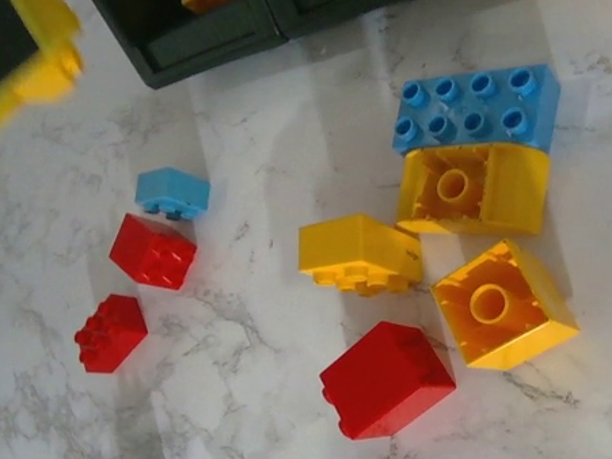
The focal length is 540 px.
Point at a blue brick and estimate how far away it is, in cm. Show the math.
Pixel: (506, 105)
Endpoints: (399, 109), (555, 107)
Size in pixels = √((555 − 399)² + (109 − 107)²) = 156 px
Physical size ≈ 6.5 cm
Distance from the camera = focal length × physical size ÷ size in pixels = 540 × 6.5 ÷ 156 = 22.5 cm
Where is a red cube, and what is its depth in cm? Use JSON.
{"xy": [390, 379], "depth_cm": 20.4}
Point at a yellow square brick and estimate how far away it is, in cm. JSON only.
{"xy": [353, 253], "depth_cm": 20.3}
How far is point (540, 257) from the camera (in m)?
0.209
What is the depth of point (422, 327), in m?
0.235
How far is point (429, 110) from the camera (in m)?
0.226
